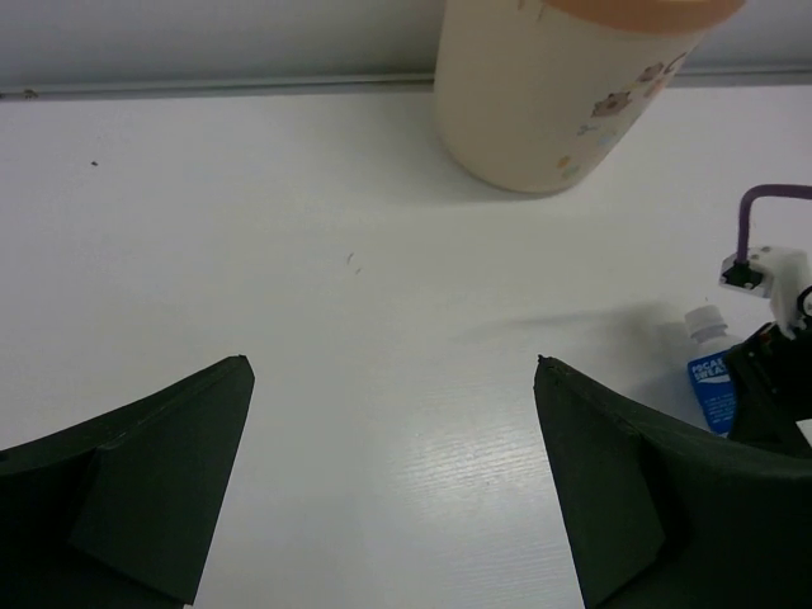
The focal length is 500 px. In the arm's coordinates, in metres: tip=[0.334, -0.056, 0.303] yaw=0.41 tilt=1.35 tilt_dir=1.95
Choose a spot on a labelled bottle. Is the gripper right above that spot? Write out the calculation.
Labelled bottle: at (708, 374)
Where the gripper would land: (359, 489)
Gap right in the picture ≈ 0.314 m
Gap up in the picture ≈ 0.095 m
Picture right, in the arm's axes = (cos(yaw), sin(yaw)) = (cos(0.41), sin(0.41)) = (0.917, 0.399)
Picture up, in the arm's axes = (-sin(yaw), cos(yaw)) = (-0.399, 0.917)
Move = gap right · picture right + gap up · picture up = 0.314 · (0.917, 0.399) + 0.095 · (-0.399, 0.917) = (0.250, 0.212) m
New position = tip + move = (0.334, -0.056) + (0.250, 0.212) = (0.584, 0.156) m
Length of the move = √(0.250² + 0.212²) = 0.328 m
Lined up (within 0.02 m)? 0.328 ≥ 0.02, so no
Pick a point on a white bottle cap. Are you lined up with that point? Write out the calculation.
White bottle cap: at (706, 317)
Where the gripper would land: (359, 489)
Gap right in the picture ≈ 0.322 m
Gap up in the picture ≈ 0.149 m
Picture right, in the arm's axes = (cos(yaw), sin(yaw)) = (cos(0.41), sin(0.41)) = (0.917, 0.399)
Picture up, in the arm's axes = (-sin(yaw), cos(yaw)) = (-0.399, 0.917)
Move = gap right · picture right + gap up · picture up = 0.322 · (0.917, 0.399) + 0.149 · (-0.399, 0.917) = (0.236, 0.265) m
New position = tip + move = (0.334, -0.056) + (0.236, 0.265) = (0.570, 0.209) m
Length of the move = √(0.236² + 0.265²) = 0.355 m
Lined up (within 0.02 m)? 0.355 ≥ 0.02, so no
